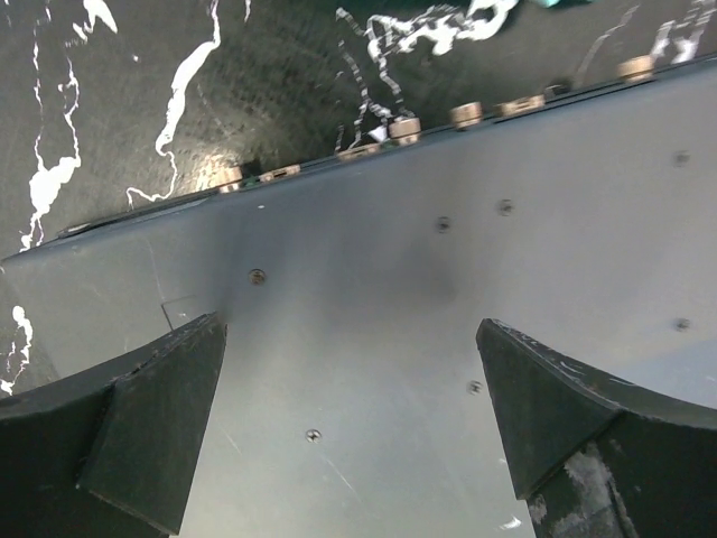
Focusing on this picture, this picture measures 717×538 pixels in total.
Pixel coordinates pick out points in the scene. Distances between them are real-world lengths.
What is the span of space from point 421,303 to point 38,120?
16.6 centimetres

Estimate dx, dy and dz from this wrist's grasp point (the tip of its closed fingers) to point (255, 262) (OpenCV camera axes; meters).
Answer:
(-0.034, -0.023, 0.002)

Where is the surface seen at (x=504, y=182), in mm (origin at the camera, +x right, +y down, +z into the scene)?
(51, -32, 154)

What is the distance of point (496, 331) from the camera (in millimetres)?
136

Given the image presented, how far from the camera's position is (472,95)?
186 millimetres

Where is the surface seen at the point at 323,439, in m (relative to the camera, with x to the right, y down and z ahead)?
(-0.015, 0.067, 0.175)

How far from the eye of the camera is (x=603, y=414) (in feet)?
0.257

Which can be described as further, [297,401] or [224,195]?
[297,401]

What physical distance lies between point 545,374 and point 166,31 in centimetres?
17.8

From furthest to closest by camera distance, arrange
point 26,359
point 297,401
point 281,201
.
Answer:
point 26,359 → point 297,401 → point 281,201

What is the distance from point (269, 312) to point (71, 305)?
0.215ft

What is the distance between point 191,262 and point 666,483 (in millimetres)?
137

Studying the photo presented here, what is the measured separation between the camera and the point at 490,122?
0.501 ft

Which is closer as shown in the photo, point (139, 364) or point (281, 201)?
point (139, 364)

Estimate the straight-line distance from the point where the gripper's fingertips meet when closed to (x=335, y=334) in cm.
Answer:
1.6

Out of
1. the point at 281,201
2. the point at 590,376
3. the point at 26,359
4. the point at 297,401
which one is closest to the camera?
the point at 590,376

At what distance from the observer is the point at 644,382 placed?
0.187m

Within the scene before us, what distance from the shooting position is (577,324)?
6.87 inches

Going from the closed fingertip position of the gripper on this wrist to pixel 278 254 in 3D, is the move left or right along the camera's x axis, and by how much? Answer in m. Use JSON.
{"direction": "left", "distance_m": 0.026}

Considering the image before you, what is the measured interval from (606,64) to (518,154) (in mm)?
80

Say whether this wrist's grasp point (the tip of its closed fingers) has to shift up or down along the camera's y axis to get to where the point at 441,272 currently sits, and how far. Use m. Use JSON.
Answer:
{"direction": "up", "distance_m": 0.019}

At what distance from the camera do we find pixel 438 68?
181 mm

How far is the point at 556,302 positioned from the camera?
170mm

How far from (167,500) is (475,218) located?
127mm

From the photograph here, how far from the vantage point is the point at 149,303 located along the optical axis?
149mm

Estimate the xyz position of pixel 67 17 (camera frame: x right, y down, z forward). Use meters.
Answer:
(-0.110, -0.096, 0.162)

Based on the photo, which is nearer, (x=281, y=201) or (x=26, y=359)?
(x=281, y=201)
